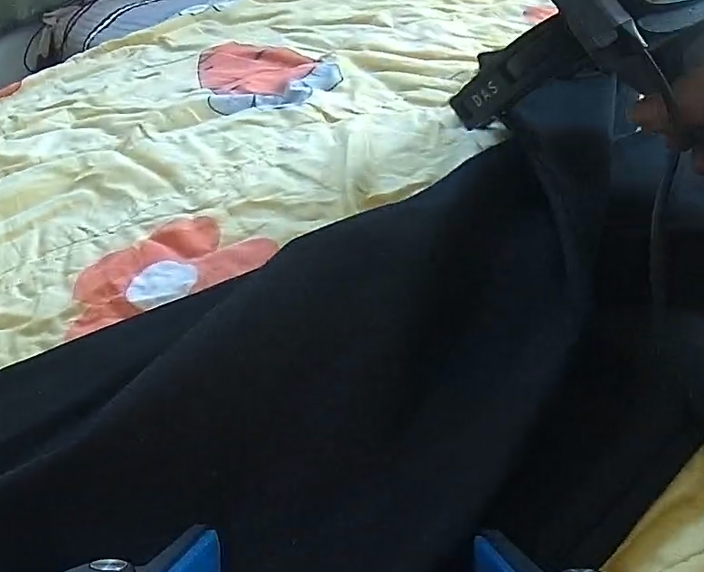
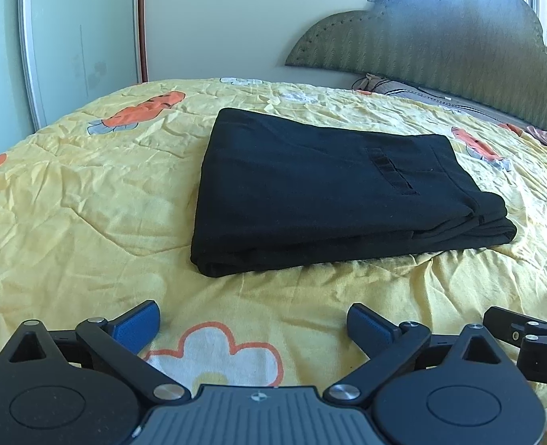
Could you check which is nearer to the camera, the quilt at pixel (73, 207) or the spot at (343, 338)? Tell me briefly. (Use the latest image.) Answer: The spot at (343, 338).
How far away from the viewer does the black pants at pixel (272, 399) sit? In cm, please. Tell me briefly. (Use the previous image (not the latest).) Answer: Its depth is about 18.9 cm.
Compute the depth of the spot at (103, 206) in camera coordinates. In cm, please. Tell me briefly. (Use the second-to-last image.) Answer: The camera is 36.2 cm from the spot at (103, 206).
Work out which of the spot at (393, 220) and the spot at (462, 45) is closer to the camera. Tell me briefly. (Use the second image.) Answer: The spot at (393, 220) is nearer the lens.
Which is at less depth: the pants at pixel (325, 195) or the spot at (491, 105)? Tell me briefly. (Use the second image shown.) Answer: The pants at pixel (325, 195) is nearer.
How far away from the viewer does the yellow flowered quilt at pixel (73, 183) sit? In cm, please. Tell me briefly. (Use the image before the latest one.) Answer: Its depth is about 39.2 cm.
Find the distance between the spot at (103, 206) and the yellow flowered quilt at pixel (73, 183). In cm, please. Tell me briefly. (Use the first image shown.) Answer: Approximately 4.8 cm.
